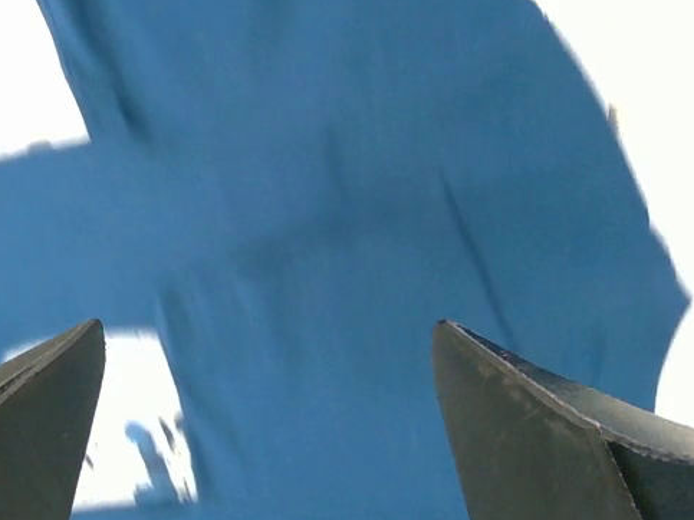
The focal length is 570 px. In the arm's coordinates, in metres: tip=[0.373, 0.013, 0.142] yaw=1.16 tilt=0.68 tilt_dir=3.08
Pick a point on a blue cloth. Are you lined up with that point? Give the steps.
Blue cloth: pixel (351, 150)
Spot straight below the gripper: (343, 240)
Gap right in the picture: about 0.003 m
Gap up in the picture: about 0.043 m
Picture right, in the arm's axes = (cos(yaw), sin(yaw)) = (cos(1.16), sin(1.16)) = (0.399, 0.917)
Picture up, in the arm's axes = (-sin(yaw), cos(yaw)) = (-0.917, 0.399)
Move = gap right * picture right + gap up * picture up = 0.003 * (0.399, 0.917) + 0.043 * (-0.917, 0.399) = (-0.038, 0.020) m
New position = tip + move = (0.373, 0.013) + (-0.038, 0.020) = (0.335, 0.033) m
Distance to move = sqrt((-0.038)^2 + 0.020^2) = 0.043 m
Lined up (within 0.02 m)? 0.043 >= 0.02, so no
